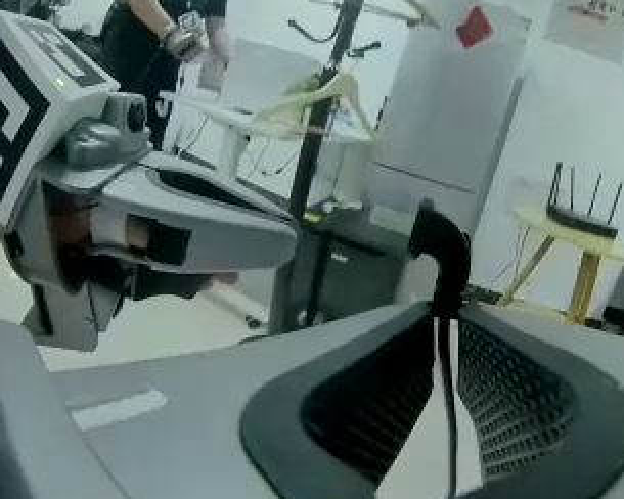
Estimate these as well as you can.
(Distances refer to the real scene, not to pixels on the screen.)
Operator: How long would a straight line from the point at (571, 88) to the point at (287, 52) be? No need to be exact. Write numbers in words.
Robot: One hundred forty-one centimetres
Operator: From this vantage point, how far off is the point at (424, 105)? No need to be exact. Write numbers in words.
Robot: One hundred twelve centimetres
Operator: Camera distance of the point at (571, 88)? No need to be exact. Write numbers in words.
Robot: One hundred two centimetres
